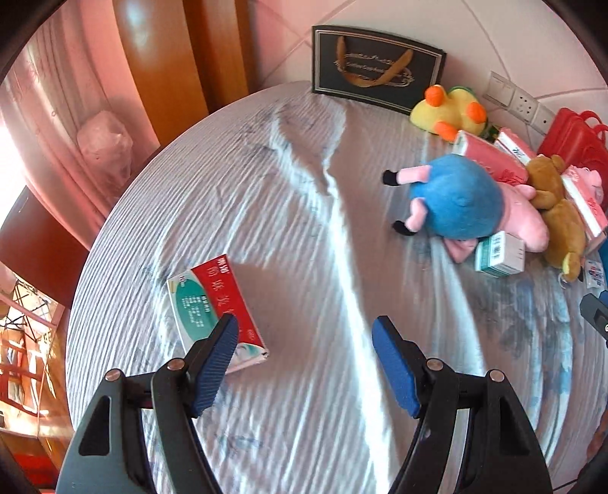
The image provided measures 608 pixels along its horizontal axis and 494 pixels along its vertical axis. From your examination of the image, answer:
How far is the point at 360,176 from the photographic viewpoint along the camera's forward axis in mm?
290

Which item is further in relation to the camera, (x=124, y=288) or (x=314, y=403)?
(x=124, y=288)

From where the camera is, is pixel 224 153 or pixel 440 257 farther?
pixel 224 153

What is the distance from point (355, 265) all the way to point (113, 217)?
361mm

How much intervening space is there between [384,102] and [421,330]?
453 millimetres

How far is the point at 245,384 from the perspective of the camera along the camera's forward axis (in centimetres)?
17.4

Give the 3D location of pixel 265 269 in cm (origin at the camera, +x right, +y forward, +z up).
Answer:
(-3.7, 22.9, -1.2)

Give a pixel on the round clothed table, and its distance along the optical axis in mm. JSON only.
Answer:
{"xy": [304, 160], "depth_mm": 297}

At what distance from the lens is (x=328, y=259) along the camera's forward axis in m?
0.232

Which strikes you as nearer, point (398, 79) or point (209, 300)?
point (209, 300)

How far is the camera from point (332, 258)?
23.2cm

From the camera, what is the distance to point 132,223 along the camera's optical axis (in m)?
0.269

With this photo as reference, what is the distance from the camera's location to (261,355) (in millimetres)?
171

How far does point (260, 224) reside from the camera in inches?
10.09

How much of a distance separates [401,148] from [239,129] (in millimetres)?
284

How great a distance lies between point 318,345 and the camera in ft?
0.626

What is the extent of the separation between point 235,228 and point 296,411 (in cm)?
19.7

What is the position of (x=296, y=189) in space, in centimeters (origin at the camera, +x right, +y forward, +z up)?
(-0.7, 28.0, 8.3)
